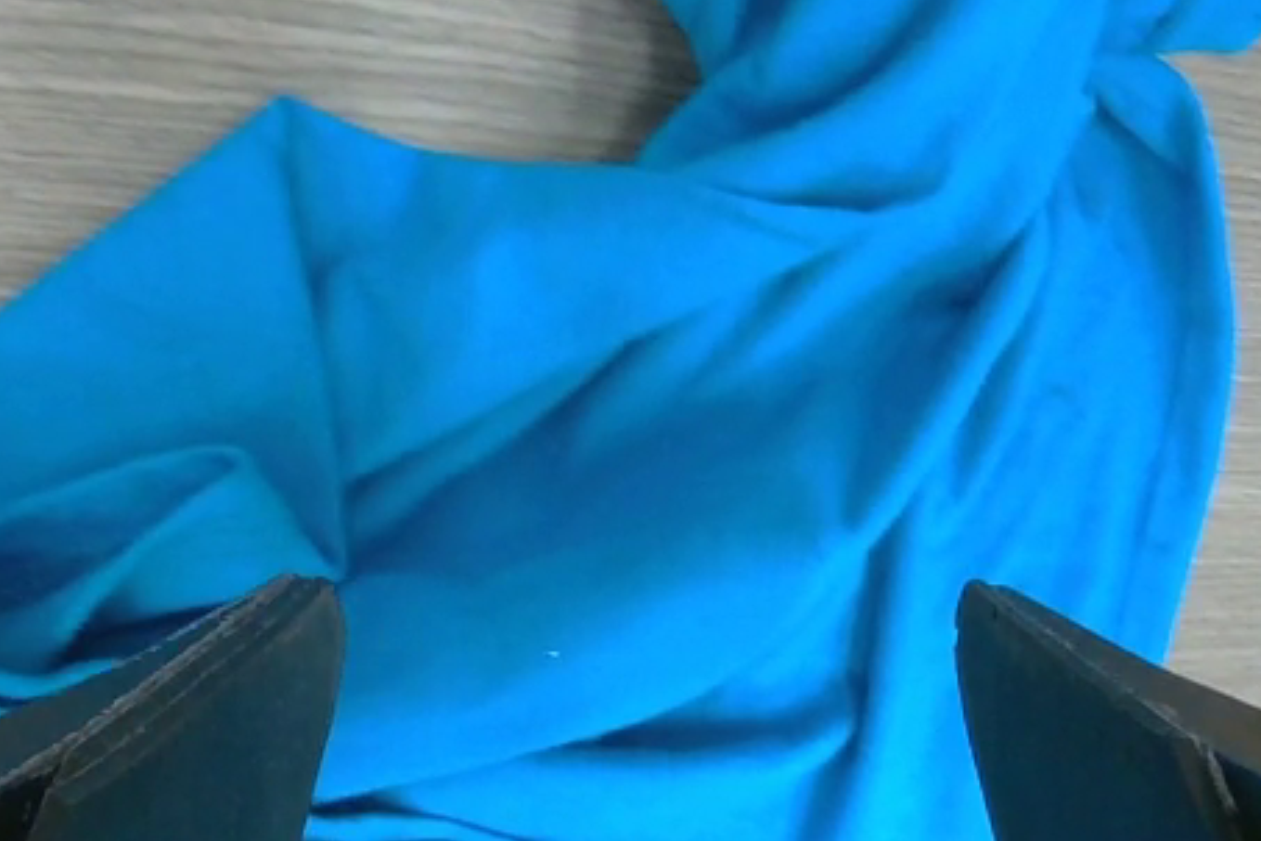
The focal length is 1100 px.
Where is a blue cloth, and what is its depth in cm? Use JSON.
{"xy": [652, 446], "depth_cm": 21.4}
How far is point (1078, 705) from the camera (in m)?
0.108
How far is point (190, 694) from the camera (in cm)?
10.2
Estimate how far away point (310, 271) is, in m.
0.199
